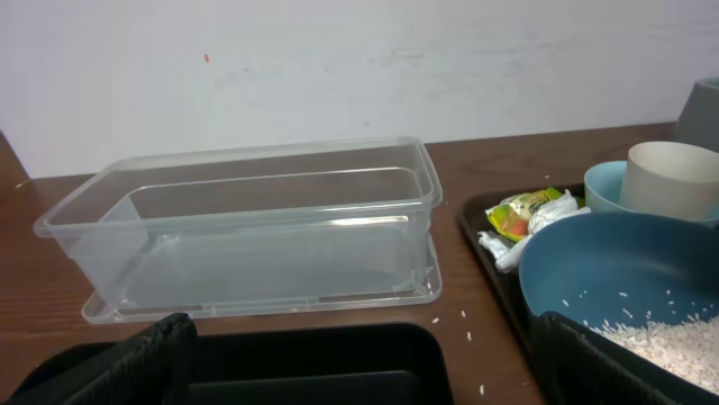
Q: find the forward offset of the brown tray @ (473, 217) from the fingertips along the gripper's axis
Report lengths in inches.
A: Estimated 11.5 inches.
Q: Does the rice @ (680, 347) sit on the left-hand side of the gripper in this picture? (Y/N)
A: N
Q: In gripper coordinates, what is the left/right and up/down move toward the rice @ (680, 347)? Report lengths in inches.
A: The alignment correction needed for the rice @ (680, 347) in the tool frame is 8.8 inches right and 5.1 inches down.
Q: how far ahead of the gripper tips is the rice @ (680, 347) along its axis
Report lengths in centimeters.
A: About 11.3 centimeters along the axis.
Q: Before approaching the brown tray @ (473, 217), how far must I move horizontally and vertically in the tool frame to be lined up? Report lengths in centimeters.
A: Move the gripper 12.5 centimeters right and 12.3 centimeters down.
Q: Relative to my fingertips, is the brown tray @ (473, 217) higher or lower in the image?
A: The brown tray @ (473, 217) is higher in the image.
